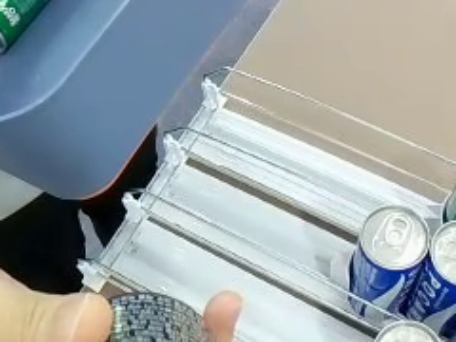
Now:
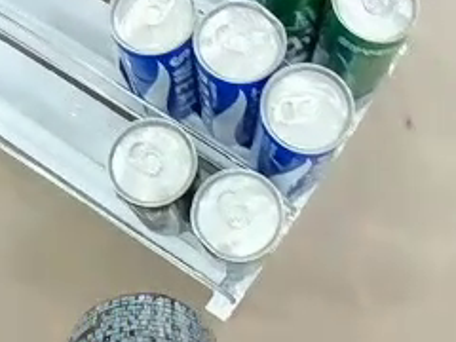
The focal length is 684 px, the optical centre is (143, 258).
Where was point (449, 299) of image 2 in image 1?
out of view
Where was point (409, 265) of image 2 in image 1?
out of view
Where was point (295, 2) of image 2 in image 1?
out of view
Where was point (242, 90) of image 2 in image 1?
out of view
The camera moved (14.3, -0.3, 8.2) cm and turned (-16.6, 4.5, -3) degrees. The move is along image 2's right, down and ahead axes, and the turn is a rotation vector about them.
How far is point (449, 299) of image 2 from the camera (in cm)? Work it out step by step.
Same point in image 1: out of view, so can't triangulate
Estimated depth ≈ 47.7 cm
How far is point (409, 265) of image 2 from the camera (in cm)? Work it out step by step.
Same point in image 1: out of view, so can't triangulate
Estimated depth ≈ 48.2 cm
